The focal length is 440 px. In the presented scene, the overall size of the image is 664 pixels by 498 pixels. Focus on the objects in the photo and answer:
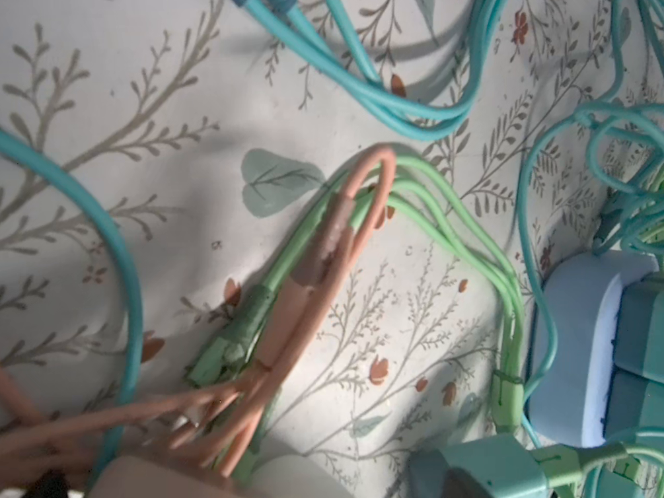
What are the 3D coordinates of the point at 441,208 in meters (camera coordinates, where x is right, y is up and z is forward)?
(0.042, 0.015, 0.190)

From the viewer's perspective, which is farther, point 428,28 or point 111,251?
point 428,28

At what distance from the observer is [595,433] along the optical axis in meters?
0.267

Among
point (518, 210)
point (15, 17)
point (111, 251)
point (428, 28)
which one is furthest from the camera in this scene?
point (518, 210)

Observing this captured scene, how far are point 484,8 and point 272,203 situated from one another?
114mm

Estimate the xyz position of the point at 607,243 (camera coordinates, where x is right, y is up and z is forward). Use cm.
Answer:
(14.4, 0.3, 27.1)

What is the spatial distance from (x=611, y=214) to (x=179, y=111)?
283mm

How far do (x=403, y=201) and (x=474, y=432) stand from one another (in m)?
0.134

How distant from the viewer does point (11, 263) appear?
3.23 inches

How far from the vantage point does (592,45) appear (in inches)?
10.37

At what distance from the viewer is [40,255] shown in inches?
3.37

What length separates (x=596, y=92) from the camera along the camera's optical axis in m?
0.278

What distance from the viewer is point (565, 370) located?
257 millimetres

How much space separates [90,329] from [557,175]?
24.3 centimetres

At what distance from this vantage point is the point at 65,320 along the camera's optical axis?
0.300 ft

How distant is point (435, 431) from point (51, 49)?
202 millimetres

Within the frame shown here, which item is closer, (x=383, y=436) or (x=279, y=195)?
(x=279, y=195)

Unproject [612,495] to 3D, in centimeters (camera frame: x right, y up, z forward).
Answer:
(20.7, -17.6, 38.8)

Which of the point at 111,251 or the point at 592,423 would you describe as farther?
the point at 592,423

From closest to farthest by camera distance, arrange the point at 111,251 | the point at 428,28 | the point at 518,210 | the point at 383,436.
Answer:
the point at 111,251 < the point at 428,28 < the point at 383,436 < the point at 518,210

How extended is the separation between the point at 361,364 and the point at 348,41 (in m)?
0.104

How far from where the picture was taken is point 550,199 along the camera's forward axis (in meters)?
0.258

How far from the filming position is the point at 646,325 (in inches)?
9.85
